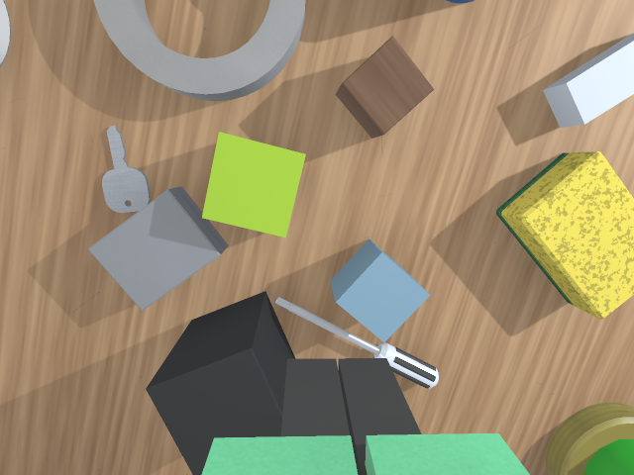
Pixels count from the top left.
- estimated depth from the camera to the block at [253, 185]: 199 millimeters.
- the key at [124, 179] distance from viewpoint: 236 millimeters.
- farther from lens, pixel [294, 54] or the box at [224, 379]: Pixel [294, 54].
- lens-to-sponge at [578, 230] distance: 228 millimeters.
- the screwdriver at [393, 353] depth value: 258 millimeters.
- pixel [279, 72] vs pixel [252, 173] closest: Pixel [252, 173].
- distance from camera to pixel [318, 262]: 257 millimeters.
